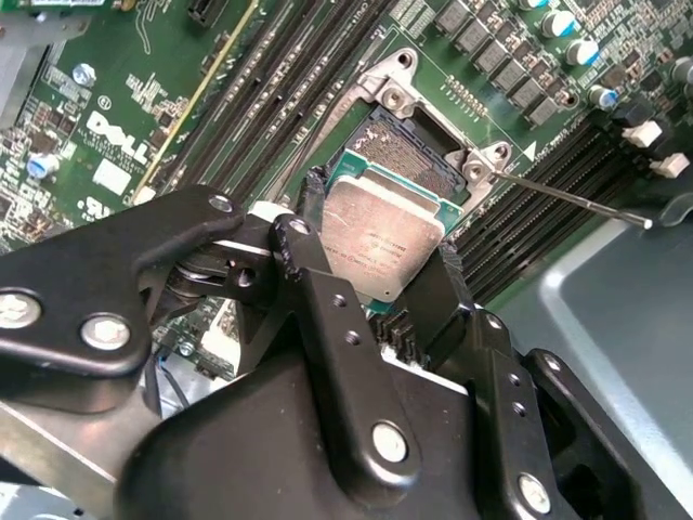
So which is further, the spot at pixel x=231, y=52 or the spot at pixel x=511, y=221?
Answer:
The spot at pixel x=511, y=221.
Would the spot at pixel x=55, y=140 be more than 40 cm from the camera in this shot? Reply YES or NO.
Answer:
NO.
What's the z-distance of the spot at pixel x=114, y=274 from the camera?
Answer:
7.0 cm.
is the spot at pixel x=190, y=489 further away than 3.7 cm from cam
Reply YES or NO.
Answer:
YES.
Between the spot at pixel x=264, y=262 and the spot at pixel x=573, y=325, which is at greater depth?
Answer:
The spot at pixel x=573, y=325.
